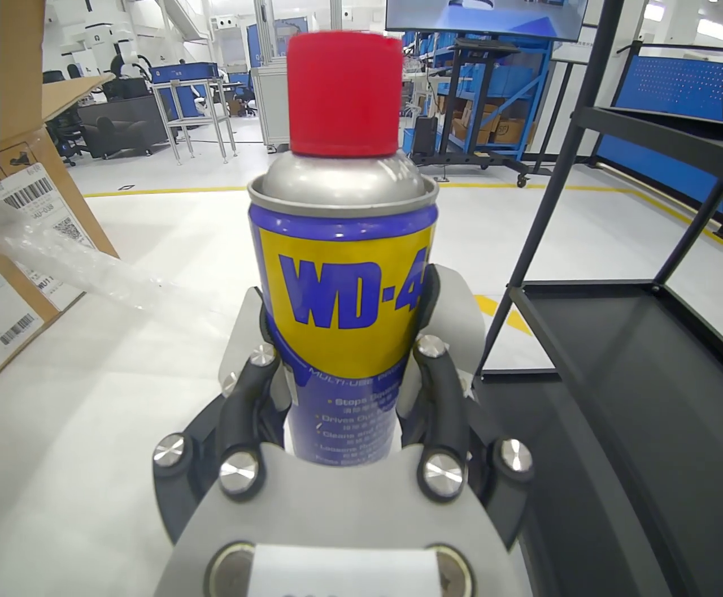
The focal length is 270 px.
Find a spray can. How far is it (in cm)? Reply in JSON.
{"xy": [342, 214], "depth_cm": 7.0}
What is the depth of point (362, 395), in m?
0.098
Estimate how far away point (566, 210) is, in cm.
180.6
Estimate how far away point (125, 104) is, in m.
3.176
